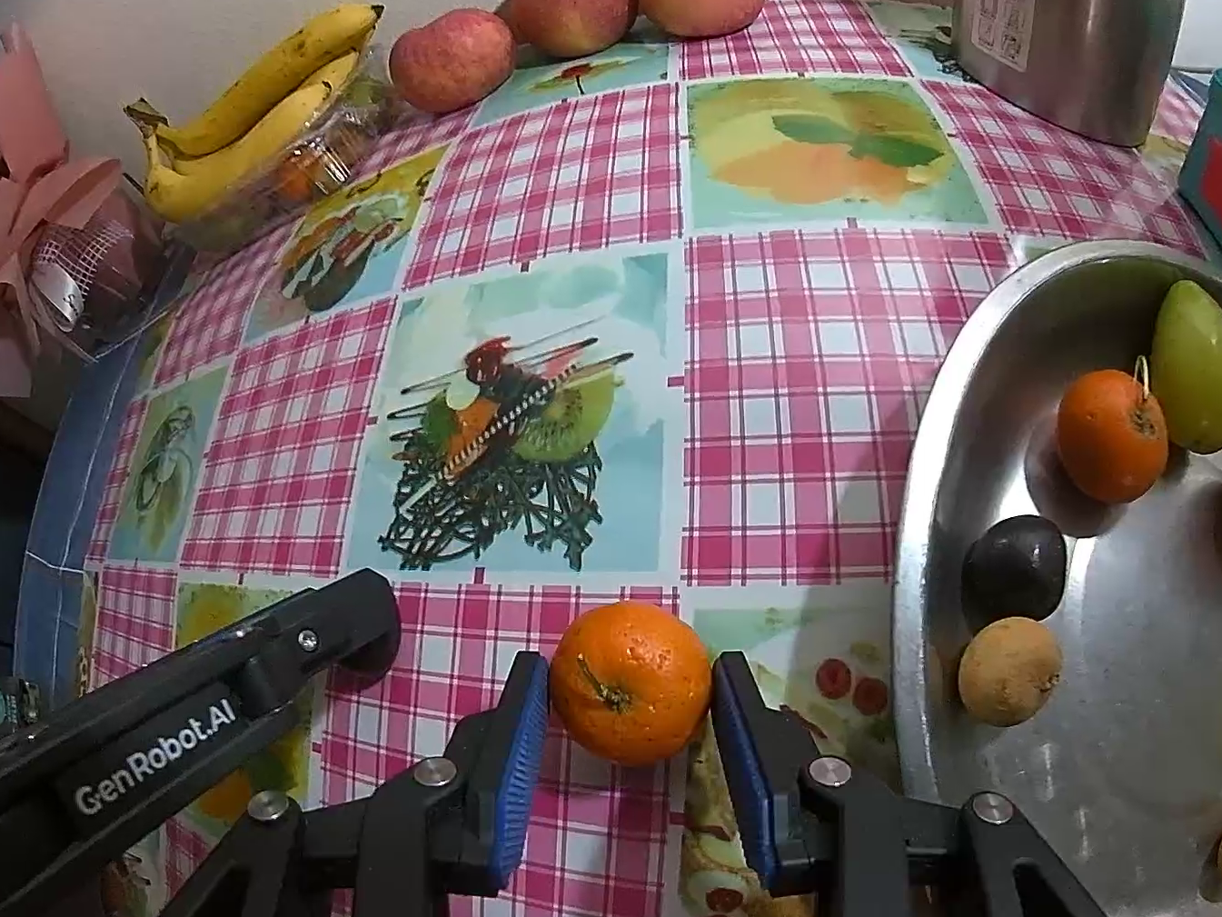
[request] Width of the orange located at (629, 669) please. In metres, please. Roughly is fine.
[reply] 0.03 m
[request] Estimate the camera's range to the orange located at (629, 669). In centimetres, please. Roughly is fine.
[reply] 11 cm
